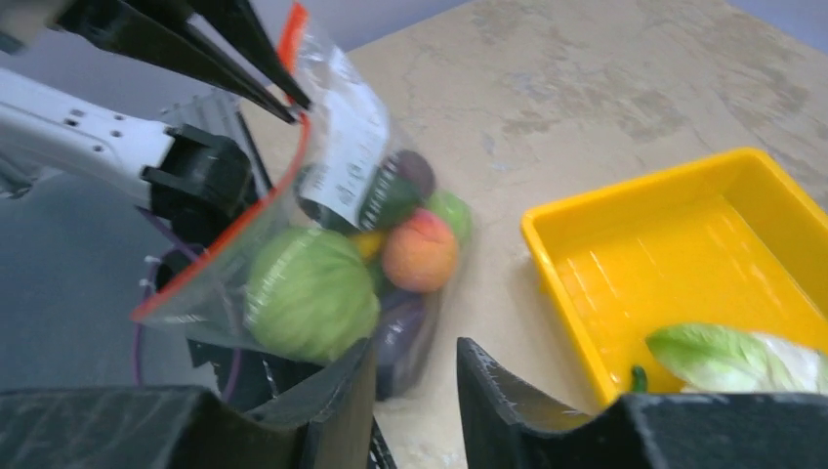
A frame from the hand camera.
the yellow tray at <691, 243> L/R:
right
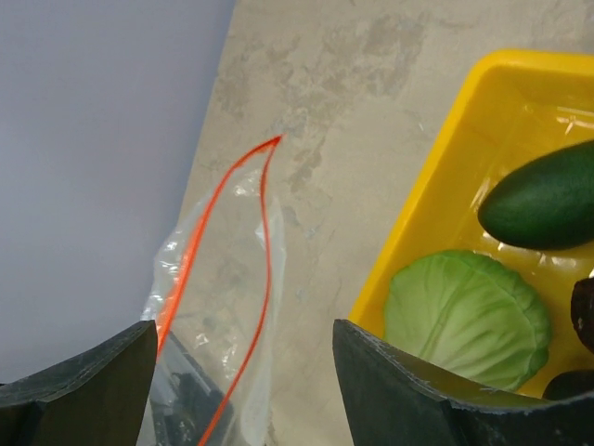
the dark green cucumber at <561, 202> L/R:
right
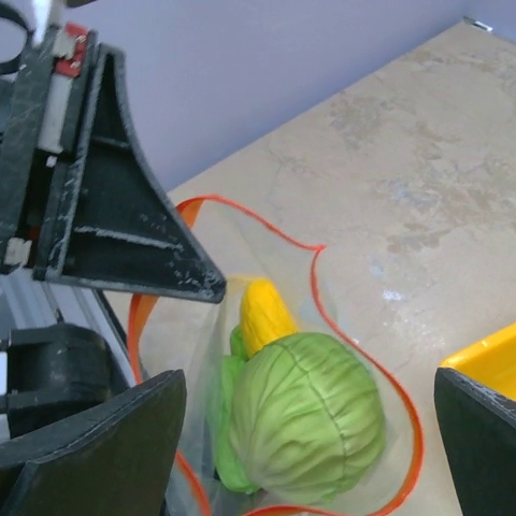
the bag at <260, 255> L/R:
left
